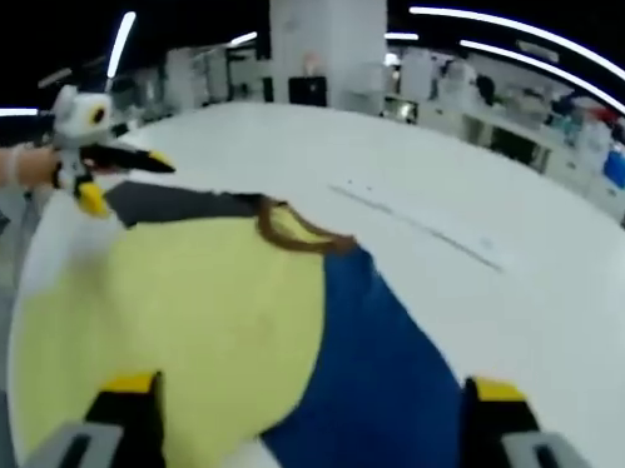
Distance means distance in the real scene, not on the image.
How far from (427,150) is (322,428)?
0.669m

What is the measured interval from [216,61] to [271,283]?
21.422 feet

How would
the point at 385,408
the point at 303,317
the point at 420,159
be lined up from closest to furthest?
the point at 385,408 < the point at 303,317 < the point at 420,159

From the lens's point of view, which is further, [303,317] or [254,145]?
[254,145]

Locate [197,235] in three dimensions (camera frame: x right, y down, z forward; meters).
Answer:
(-0.145, 0.001, 0.310)

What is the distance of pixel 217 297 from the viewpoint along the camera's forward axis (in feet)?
0.748

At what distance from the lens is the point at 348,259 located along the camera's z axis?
267 mm

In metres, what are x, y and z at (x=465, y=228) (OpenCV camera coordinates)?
(0.213, -0.011, 0.323)

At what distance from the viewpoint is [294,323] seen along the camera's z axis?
204mm

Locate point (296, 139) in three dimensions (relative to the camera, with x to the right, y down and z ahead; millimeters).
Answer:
(-43, -257, 679)

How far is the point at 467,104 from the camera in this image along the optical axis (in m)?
1.822

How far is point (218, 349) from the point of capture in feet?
0.599

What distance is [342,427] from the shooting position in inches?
5.28

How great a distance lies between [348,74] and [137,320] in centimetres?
295.6

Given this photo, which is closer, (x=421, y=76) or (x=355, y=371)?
(x=355, y=371)

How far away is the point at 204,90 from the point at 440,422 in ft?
21.515

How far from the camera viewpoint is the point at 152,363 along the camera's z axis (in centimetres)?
16.7

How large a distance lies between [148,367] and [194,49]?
256.35 inches

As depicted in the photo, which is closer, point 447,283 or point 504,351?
point 504,351

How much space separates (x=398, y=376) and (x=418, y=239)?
0.185 m

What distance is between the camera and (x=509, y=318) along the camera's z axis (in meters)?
0.198

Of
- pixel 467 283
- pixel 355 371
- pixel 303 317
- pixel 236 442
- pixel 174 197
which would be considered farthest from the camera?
pixel 174 197

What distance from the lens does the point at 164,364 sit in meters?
0.167
